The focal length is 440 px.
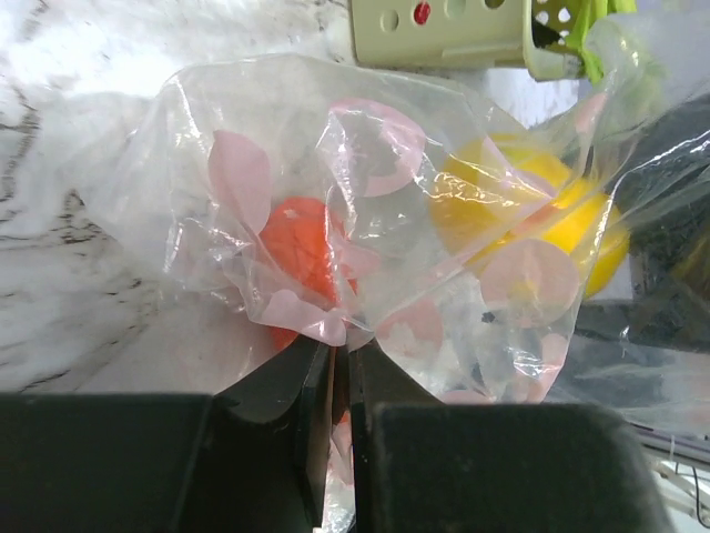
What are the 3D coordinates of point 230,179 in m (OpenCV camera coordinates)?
(-0.038, -0.028, 0.130)

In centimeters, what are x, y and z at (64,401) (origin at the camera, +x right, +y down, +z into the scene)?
(-2.3, 1.0, 3.3)

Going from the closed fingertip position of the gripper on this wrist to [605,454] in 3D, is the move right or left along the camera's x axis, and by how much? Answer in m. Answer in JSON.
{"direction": "right", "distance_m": 0.024}

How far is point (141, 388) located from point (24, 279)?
4.9cm

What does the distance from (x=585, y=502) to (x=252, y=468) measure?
3.5 cm

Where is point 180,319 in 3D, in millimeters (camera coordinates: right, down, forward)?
(-61, 16, 149)

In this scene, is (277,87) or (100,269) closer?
(100,269)

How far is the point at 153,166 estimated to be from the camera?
0.420ft

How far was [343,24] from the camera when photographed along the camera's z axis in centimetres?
19.9

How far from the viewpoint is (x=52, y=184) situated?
11.3 cm

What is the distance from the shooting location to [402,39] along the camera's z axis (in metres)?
0.19

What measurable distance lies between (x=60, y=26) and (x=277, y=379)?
0.349ft

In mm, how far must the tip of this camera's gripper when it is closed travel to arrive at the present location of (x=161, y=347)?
60

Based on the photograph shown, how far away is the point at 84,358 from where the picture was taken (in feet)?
0.41

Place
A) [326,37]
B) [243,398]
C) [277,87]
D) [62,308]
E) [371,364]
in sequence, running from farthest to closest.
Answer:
1. [326,37]
2. [277,87]
3. [62,308]
4. [371,364]
5. [243,398]

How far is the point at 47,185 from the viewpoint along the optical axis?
0.368 feet

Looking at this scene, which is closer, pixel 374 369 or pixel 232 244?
pixel 374 369

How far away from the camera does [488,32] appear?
0.17m

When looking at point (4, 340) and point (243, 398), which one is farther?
point (4, 340)

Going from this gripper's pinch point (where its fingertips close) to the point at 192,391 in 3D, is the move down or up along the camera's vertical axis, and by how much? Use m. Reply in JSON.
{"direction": "down", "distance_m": 0.024}

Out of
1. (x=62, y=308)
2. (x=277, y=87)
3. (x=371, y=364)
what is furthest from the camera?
(x=277, y=87)

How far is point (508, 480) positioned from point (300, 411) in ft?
0.16

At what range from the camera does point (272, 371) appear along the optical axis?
0.09m

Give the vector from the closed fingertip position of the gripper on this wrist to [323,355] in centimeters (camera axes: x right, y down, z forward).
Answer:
(-0.2, 0.2, -4.4)

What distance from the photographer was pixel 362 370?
3.67 inches

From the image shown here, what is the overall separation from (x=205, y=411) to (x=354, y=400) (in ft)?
0.14
